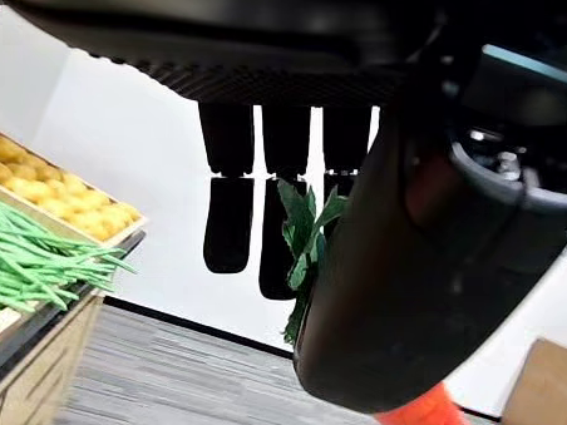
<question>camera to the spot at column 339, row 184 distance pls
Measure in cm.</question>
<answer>Depth: 13.5 centimetres.</answer>
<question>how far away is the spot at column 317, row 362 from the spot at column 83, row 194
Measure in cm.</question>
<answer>Best guess: 94.8 centimetres.</answer>
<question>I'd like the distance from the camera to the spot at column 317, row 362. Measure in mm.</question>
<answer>Close to 83 millimetres.</answer>
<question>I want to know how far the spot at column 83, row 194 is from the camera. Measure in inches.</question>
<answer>Maybe 35.9 inches.</answer>
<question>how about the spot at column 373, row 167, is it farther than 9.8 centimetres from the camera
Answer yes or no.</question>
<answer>No.</answer>
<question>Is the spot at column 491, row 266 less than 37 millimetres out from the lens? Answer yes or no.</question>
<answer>No.</answer>
